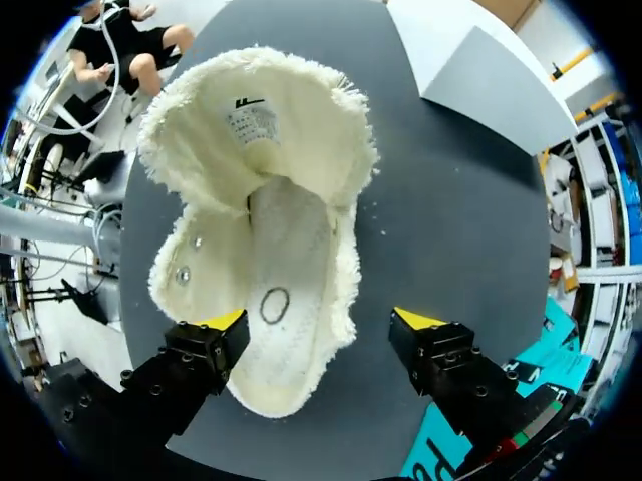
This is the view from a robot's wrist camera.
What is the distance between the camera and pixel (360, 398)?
I'd say 17.3 centimetres.

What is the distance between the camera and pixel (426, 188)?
I'd say 19.8 centimetres.

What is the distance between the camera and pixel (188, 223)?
I'd say 8.6 centimetres.

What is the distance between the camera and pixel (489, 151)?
I'd say 21.6 centimetres.

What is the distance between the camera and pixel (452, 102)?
I'd say 20.2 centimetres.

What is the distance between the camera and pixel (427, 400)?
I'd say 17.8 centimetres.

